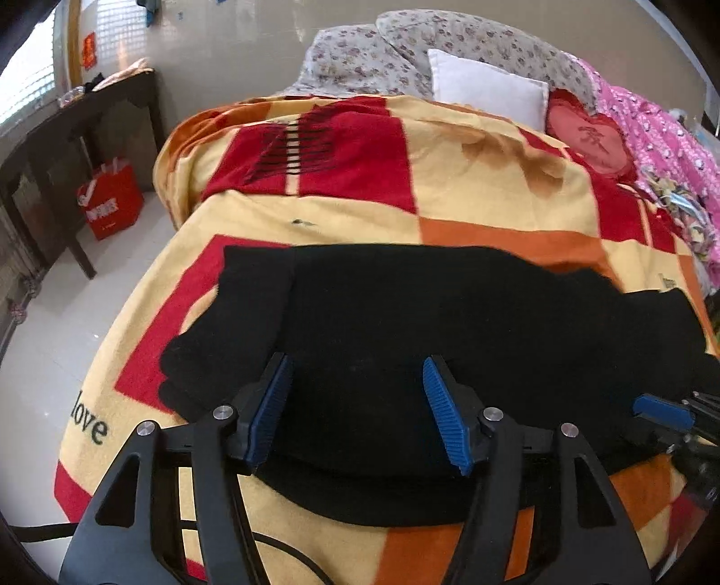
depth of the spot at (455, 102) 23.3in.
Which object has the greater depth, the spot at (265, 328) or the spot at (168, 132)? That would be the spot at (168, 132).
Which is farther out, the spot at (307, 313) or the spot at (240, 208)? Farther: the spot at (240, 208)
The spot at (362, 83) is how far from the camera? I'd estimate 27.2in.
Estimate depth: the spot at (287, 451). 4.1in from the camera.
Taking depth into account, what's the distance between the spot at (307, 313) and the spot at (168, 132)? Straight line: 68.5in.
